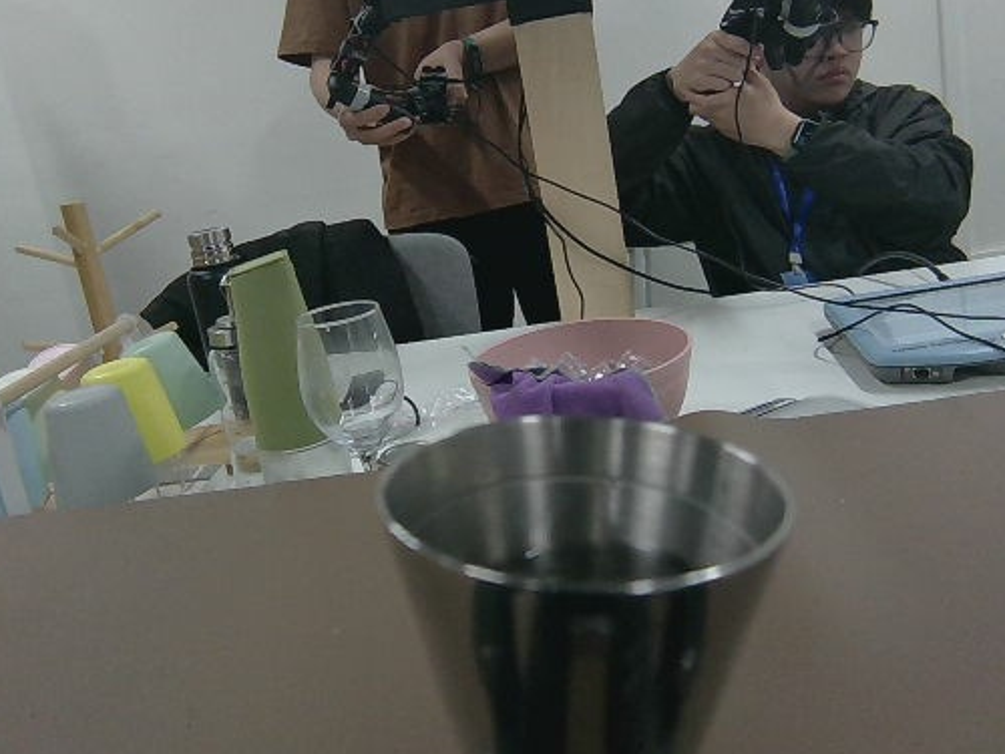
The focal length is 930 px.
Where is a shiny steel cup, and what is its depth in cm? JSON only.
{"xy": [581, 555], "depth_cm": 21.8}
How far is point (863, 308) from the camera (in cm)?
94.3
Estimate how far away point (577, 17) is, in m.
1.119
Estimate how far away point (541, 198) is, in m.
1.180
